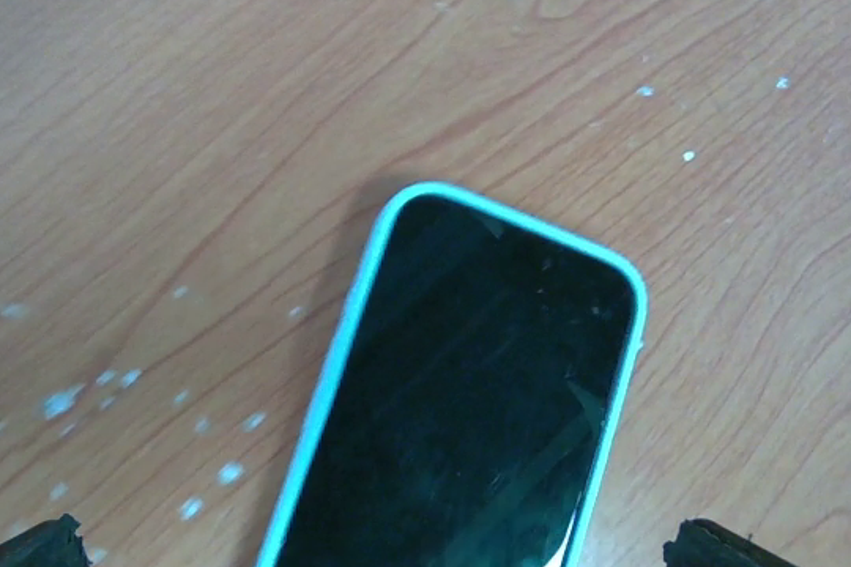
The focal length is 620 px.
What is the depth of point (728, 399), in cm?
18.0
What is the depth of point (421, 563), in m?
0.151
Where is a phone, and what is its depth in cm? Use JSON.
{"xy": [419, 553], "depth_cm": 15.1}
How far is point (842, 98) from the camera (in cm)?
19.4
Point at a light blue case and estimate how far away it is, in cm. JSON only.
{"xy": [558, 237], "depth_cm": 16.0}
